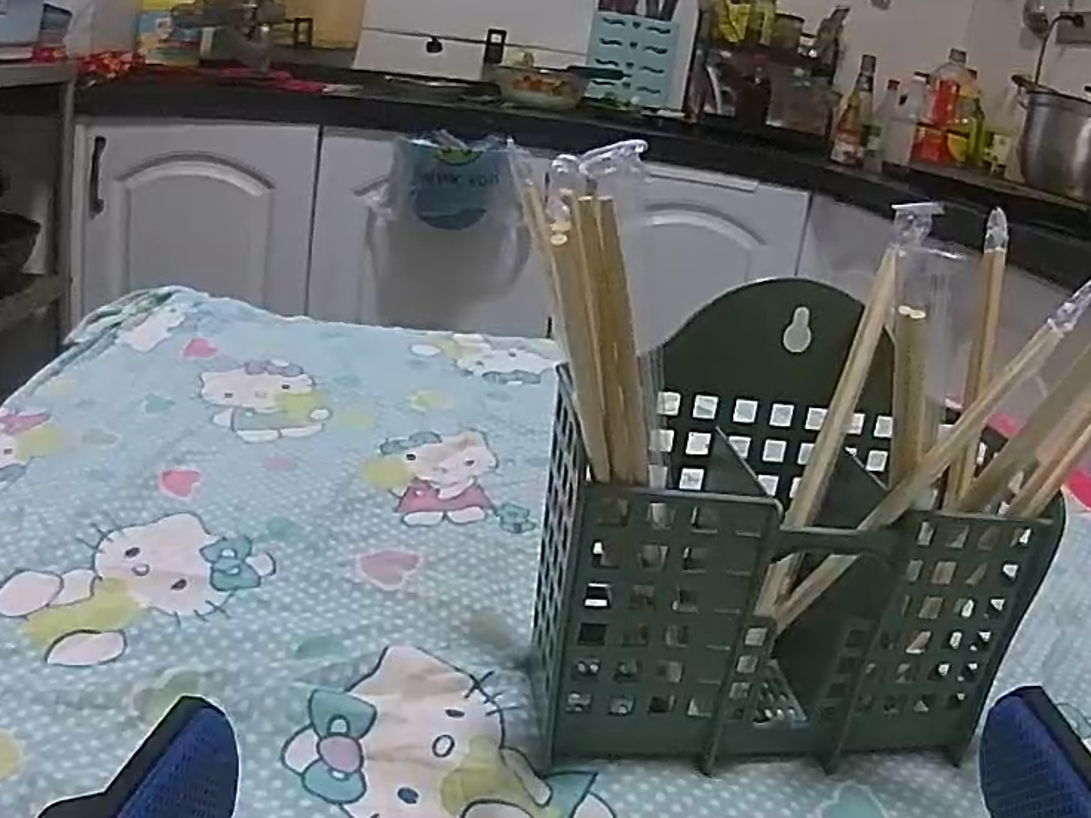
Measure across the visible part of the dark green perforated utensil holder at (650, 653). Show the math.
Actual size ≈ 17.3 cm
Opposite edges: (794, 755), (803, 281)
Apparent size = √((803 − 794)² + (755 − 281)²) = 474 px
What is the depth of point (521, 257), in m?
1.445
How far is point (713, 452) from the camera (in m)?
0.334
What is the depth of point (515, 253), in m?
1.440
